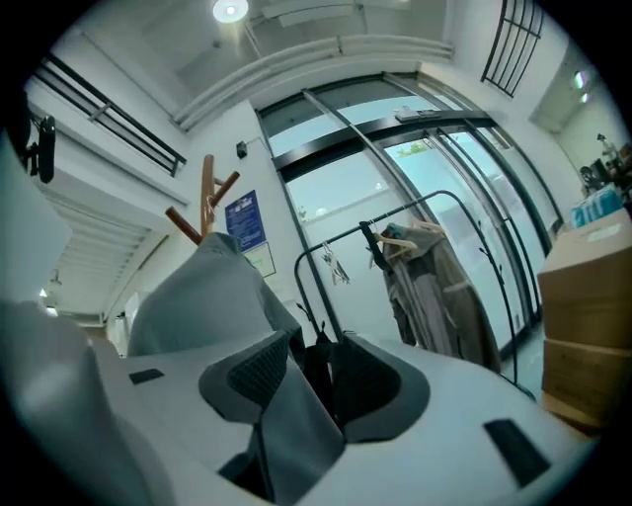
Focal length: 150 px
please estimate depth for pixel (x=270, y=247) 0.876 m
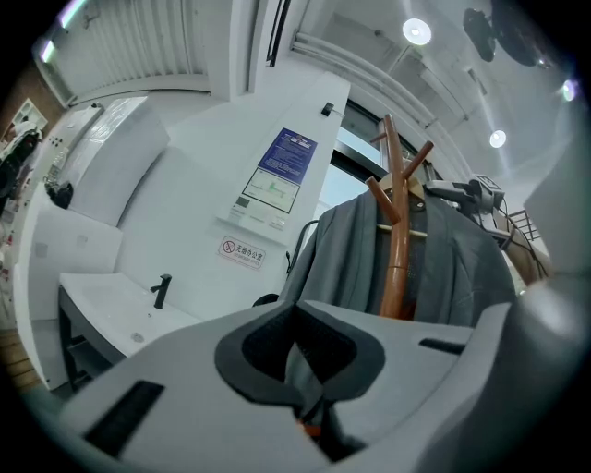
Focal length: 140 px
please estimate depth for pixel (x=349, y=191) 1.456 m
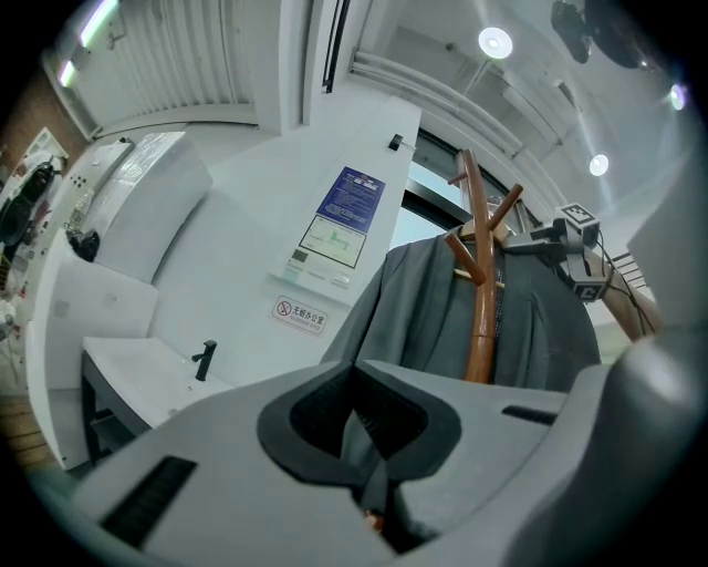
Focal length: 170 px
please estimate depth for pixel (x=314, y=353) 0.686 m
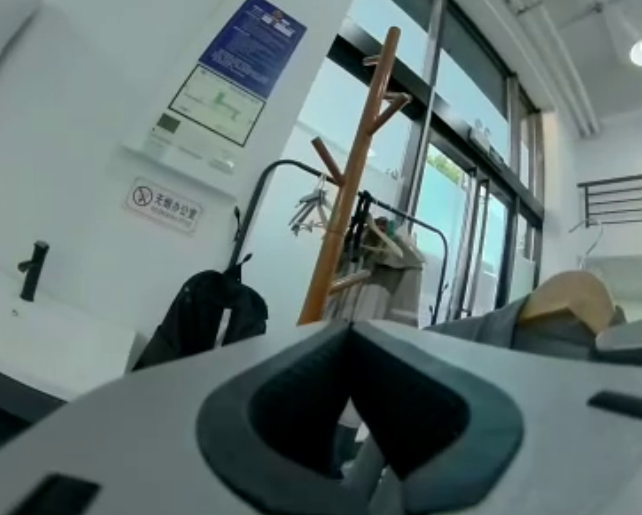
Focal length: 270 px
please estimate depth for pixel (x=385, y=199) 1.687 m
